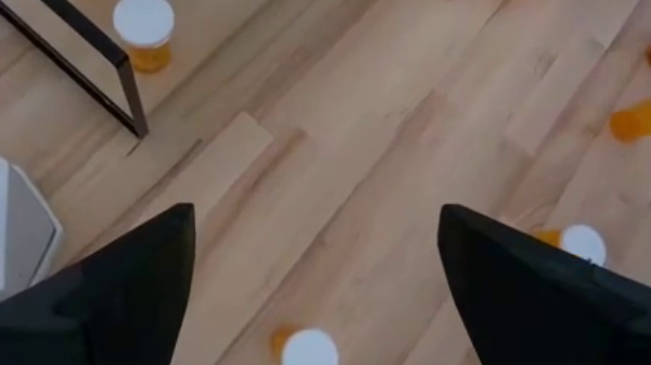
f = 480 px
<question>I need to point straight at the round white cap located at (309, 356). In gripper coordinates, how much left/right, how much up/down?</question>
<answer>1.2 cm right; 22.4 cm down</answer>
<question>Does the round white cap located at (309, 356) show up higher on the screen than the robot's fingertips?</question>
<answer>no</answer>
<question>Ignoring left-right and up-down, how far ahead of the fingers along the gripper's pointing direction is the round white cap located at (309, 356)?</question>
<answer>~19.8 cm</answer>
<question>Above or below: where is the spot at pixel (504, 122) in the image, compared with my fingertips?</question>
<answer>above</answer>
